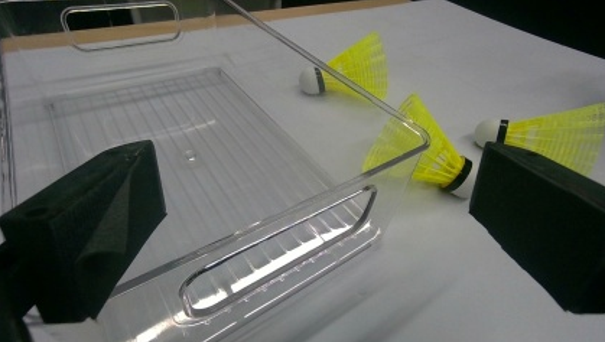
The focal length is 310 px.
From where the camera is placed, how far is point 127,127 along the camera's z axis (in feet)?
0.815

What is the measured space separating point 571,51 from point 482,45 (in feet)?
0.556

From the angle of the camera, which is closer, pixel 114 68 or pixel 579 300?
pixel 579 300

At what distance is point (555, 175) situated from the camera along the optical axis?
0.070m

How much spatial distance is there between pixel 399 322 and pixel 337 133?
160mm

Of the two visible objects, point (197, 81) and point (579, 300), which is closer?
point (579, 300)

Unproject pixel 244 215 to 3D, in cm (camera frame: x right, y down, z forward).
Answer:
(-3.6, 2.8, 19.7)

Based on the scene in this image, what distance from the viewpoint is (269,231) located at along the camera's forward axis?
10.7 centimetres

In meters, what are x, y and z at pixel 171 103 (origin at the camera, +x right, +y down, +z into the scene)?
(-0.118, -0.061, 0.280)

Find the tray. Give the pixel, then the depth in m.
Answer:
(214,143), 0.246 m

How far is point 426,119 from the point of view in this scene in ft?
0.710

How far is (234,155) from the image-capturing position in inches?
9.36

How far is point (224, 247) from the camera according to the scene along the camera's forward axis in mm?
98

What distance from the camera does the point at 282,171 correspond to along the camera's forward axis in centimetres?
23.1

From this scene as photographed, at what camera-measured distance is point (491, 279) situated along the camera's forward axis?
0.181 metres

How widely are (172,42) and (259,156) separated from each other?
0.148m

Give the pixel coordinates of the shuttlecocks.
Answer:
(431, 153)

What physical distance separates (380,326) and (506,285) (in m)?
0.084

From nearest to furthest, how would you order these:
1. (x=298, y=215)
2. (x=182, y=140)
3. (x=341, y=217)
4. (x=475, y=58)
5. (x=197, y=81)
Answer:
(x=298, y=215), (x=341, y=217), (x=182, y=140), (x=197, y=81), (x=475, y=58)
